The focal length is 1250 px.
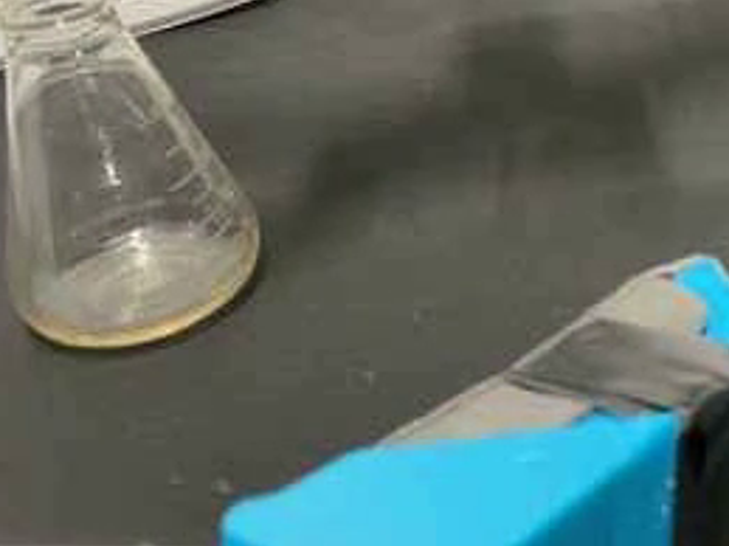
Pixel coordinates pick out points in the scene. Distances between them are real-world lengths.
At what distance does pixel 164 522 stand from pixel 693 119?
9.85 inches

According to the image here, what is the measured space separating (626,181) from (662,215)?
0.095ft

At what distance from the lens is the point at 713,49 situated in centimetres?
51.6

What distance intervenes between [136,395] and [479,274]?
0.109m

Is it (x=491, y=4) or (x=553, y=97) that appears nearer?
(x=553, y=97)

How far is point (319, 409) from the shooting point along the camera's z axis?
358 mm

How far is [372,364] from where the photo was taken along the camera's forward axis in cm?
37.1

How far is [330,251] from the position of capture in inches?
17.04

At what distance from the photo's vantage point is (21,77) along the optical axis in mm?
366

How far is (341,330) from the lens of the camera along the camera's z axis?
1.279ft

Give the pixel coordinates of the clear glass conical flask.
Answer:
[119,201]

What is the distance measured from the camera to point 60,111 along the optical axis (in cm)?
36.8

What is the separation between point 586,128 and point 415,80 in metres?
0.098

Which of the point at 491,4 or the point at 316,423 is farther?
the point at 491,4

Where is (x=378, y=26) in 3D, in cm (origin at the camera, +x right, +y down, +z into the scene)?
(0.7, -12.0, 61.0)

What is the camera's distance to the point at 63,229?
381 mm

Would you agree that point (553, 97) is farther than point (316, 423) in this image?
Yes

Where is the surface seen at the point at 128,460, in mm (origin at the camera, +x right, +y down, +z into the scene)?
(-63, 50, 357)
